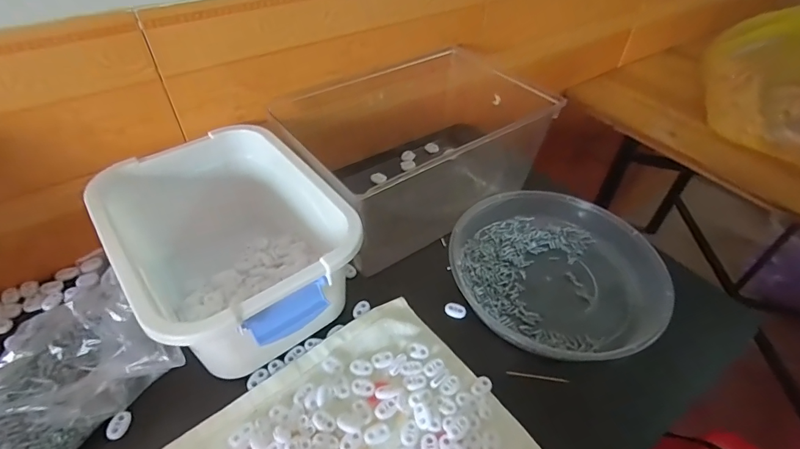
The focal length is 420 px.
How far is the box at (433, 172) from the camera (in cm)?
56.6
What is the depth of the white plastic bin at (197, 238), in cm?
42.7
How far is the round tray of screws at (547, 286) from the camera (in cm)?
47.8
